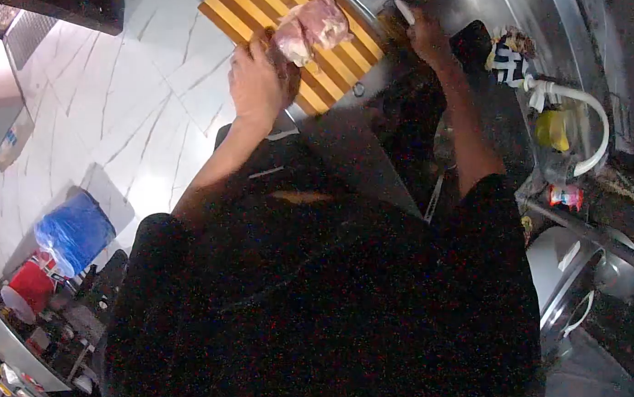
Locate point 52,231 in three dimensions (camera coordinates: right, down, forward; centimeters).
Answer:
(-123.3, 20.8, 88.5)

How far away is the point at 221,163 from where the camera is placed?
0.351 metres

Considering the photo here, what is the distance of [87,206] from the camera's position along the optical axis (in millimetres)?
1178

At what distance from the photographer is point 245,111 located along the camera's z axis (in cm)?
35.3

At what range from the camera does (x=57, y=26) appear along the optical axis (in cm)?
80.4

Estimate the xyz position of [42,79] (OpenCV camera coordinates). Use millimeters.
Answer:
(-1611, -654, 931)

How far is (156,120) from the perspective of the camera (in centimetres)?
116.0

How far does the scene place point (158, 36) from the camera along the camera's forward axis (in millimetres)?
1006

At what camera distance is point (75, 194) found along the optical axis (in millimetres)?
1148

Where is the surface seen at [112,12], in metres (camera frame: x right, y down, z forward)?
(-1.005, -0.906, 0.884)

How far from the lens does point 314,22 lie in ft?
1.303

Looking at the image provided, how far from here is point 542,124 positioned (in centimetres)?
62.8
